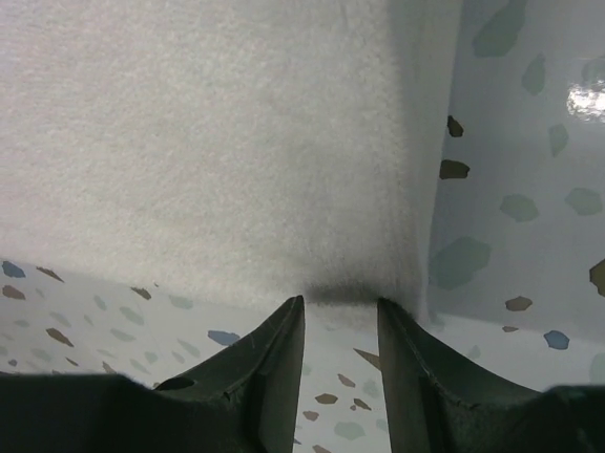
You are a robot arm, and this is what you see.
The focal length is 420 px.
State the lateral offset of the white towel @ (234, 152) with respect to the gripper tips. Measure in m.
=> 0.035 m left
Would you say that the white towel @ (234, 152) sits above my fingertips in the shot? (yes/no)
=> yes
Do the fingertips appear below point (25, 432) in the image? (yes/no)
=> no
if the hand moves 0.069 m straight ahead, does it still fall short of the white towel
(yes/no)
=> no
